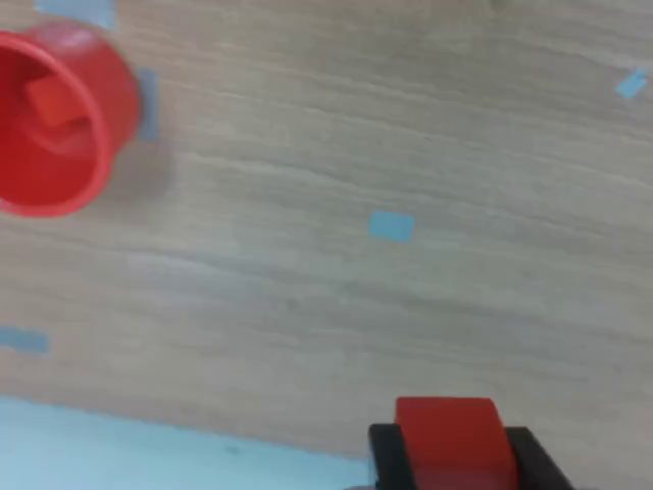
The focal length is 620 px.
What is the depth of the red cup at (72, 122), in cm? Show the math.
True span: about 11.0 cm
Endpoints: (72, 20), (72, 211)
Span in pixels = 211 - 20 = 191 px
Distance = focal length * true span / span in pixels = 620 * 11.0 / 191 = 35.7 cm
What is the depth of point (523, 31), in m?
0.333
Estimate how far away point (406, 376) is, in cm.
46.5
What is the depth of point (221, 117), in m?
0.372
